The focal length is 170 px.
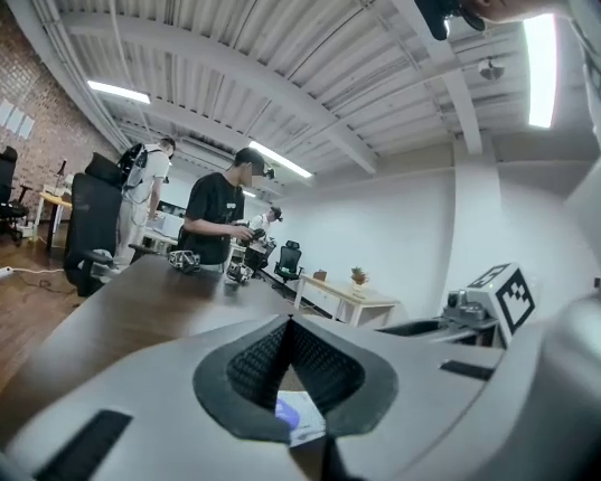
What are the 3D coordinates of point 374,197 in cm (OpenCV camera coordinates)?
(125.5, -71.4, 269.9)

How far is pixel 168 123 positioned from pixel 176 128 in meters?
0.210

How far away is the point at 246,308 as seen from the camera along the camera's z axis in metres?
0.648

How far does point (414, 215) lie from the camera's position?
2.144 m

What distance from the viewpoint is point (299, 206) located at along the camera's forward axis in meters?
4.319

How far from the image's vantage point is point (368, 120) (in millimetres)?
1935

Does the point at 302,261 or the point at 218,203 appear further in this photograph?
the point at 302,261

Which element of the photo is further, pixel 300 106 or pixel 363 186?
pixel 363 186

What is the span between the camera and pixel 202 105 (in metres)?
2.121

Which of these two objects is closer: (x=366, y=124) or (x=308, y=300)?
(x=366, y=124)

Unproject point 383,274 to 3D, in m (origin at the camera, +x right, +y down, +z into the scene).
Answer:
(1.224, 0.511, 2.379)

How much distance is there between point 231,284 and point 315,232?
2.954m

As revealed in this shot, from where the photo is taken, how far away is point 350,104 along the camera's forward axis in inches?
69.02

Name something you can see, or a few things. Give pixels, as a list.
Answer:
- wet wipes pack (296, 415)

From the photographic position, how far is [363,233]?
2.774 meters

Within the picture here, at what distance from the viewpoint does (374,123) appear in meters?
1.962

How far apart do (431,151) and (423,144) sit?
158mm

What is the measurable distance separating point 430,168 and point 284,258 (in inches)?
125.71
